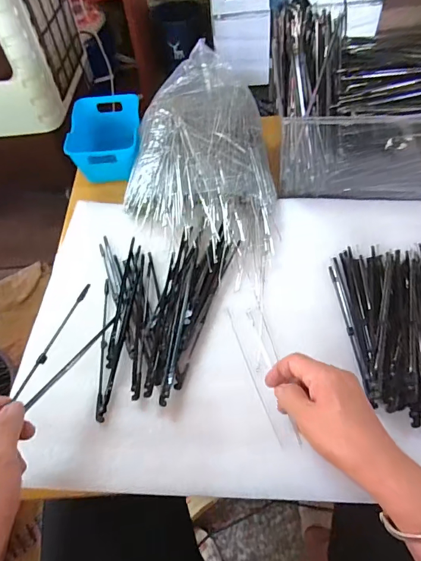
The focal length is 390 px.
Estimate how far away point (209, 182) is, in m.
0.495
